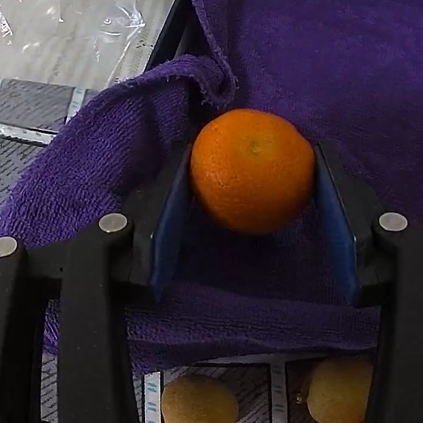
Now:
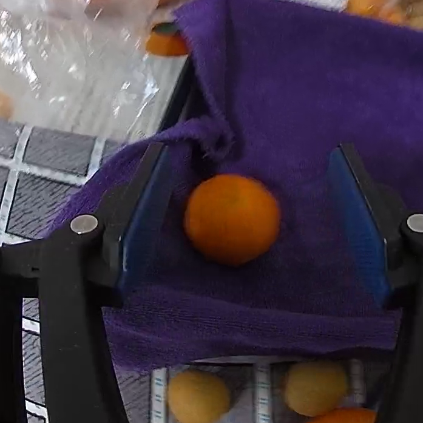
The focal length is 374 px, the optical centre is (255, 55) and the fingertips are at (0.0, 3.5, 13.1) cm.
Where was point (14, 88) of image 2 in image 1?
out of view
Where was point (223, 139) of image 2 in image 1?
[226, 83]
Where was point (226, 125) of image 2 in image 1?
[228, 67]
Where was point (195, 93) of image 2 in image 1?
[191, 31]
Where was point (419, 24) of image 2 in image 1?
out of view
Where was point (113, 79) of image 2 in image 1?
[96, 21]
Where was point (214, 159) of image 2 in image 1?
[215, 105]
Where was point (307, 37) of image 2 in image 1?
out of view
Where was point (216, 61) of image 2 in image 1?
out of view
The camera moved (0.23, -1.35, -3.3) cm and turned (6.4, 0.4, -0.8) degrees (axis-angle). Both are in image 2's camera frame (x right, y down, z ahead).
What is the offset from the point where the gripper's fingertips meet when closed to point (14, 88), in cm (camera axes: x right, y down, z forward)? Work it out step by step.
Match in image 1: out of view, so can't triangulate
Estimated depth ≈ 18.7 cm
Right of the camera ≈ -14.2 cm
Down from the camera ≈ 1.9 cm
From the fingertips = (right, down, depth) − fingertips = (-14.2, 1.9, 18.7) − (0.0, 3.5, 13.1) = (-14.2, -1.6, 5.6) cm
Would the fingertips close on that exact spot? no
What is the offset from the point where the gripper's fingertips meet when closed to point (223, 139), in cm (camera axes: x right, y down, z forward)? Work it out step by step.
Match in image 1: (226, 83)
Lens distortion: too large to triangulate
Estimated depth ≈ 18.3 cm
Right of the camera = (x − centre x) × depth ÷ focal length = (223 − 255) × 18.3 ÷ 374 = -1.6 cm
Down from the camera = (y − centre y) × depth ÷ focal length = (139 − 55) × 18.3 ÷ 374 = 4.1 cm
From the fingertips = (right, down, depth) − fingertips = (-1.6, 4.1, 18.3) − (0.0, 3.5, 13.1) = (-1.6, 0.6, 5.2) cm
Would the fingertips close on that exact spot? no
